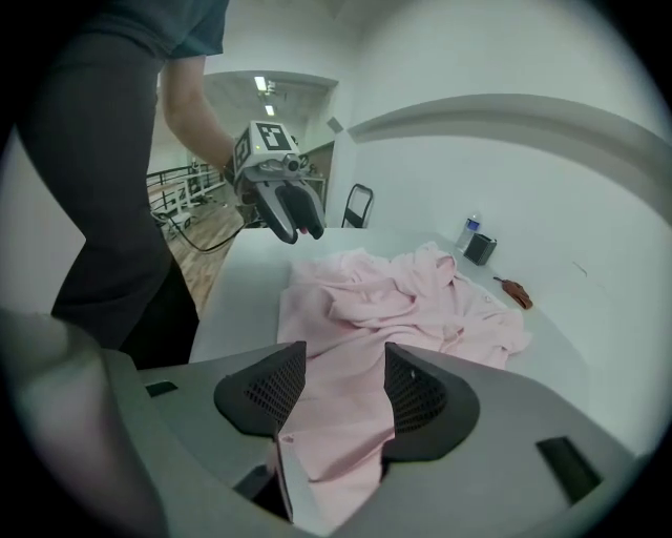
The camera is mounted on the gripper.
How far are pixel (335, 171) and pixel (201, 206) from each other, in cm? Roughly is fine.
343 cm.

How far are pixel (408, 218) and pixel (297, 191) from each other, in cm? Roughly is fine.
103 cm.

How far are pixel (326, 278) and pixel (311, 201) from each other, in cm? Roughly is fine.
16 cm.

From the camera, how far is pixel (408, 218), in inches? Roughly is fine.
42 in.

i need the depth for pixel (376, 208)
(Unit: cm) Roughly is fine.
147 cm.

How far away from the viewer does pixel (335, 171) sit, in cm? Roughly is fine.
198 cm.

